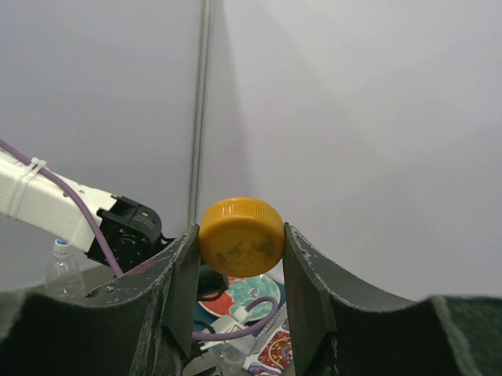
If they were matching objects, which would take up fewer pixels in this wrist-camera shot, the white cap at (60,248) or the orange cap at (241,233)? the white cap
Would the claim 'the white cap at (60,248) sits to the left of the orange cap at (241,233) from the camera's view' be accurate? yes
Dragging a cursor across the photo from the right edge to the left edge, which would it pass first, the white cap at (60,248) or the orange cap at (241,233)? the orange cap
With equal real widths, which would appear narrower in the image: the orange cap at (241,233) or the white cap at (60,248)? the white cap
